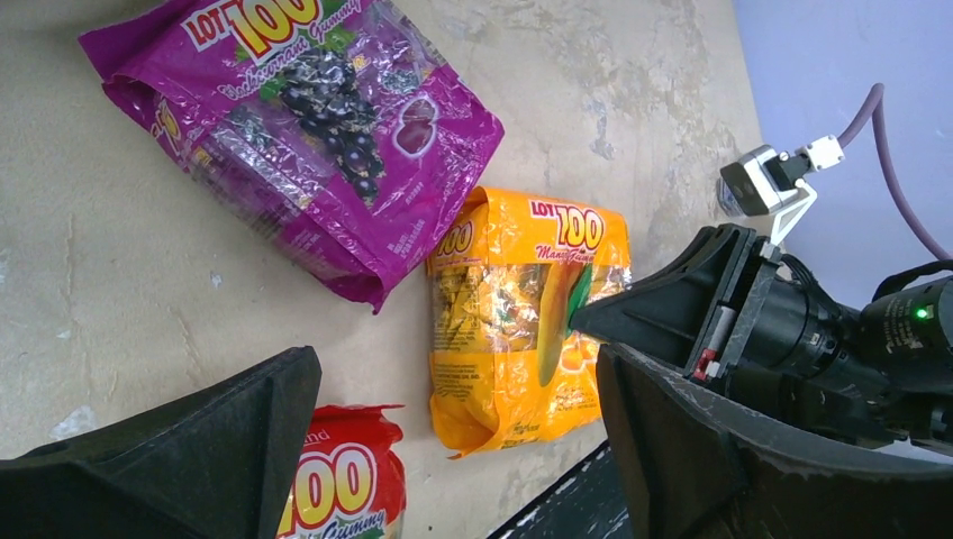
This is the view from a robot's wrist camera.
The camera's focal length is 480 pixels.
If the orange pouch at pixel (527,261) were pushed toward the right edge of the photo, would it get horizontally farther from the red pouch at pixel (348,489)? Answer: yes
A speaker who always confuses left and right asks for 'the left one' of the orange pouch at pixel (527,261) and the red pouch at pixel (348,489) in this picture. Which do they actually want, the red pouch at pixel (348,489) or the orange pouch at pixel (527,261)? Answer: the orange pouch
